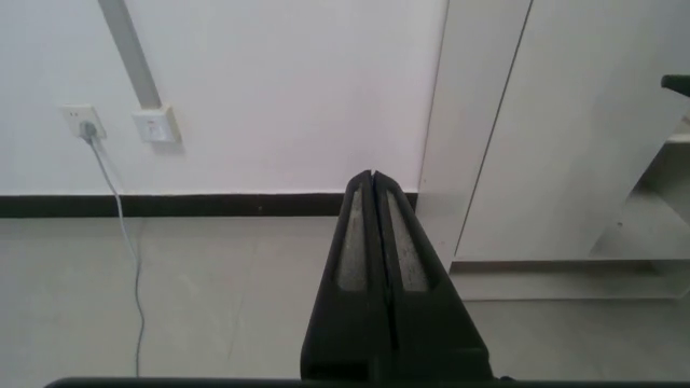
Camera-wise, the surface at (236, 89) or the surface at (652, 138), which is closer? That's the surface at (652, 138).
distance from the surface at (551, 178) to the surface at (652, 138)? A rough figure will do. It's about 11 cm.
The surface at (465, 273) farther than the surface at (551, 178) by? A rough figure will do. 19 cm.
